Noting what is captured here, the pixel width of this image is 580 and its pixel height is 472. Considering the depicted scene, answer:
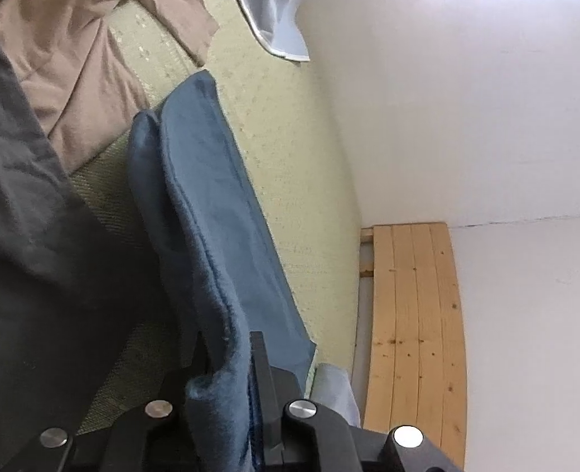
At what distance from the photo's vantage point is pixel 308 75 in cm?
96.2

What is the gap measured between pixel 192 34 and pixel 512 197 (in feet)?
5.394

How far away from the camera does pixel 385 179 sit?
4.941ft

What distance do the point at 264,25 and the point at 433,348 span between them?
1207 millimetres

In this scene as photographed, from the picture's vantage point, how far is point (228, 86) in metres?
0.423

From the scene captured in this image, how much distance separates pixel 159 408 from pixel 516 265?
1735 mm

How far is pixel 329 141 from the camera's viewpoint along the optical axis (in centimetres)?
112.8

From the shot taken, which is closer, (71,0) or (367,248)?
(71,0)

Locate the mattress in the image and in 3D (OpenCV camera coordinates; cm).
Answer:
[289,157], at (0.2, -15.0, 65.3)

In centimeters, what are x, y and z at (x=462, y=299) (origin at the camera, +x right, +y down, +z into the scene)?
(77.8, 26.3, 138.2)

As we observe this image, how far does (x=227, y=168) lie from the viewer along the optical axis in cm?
38.4

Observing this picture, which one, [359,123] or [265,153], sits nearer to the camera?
[265,153]

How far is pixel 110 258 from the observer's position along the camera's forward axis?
204 mm

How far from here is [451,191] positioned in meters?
1.493

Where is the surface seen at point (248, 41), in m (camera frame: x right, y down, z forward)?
(-0.057, -0.333, 0.520)

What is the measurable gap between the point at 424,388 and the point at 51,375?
1261 millimetres

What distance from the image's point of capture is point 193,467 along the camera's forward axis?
2.38 inches

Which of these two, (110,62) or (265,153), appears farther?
(265,153)
